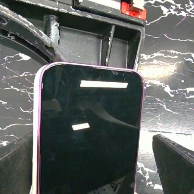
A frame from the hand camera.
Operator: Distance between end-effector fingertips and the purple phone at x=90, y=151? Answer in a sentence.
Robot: Distance from the claw tips to the purple phone at x=90, y=151 is estimated at 24 mm.
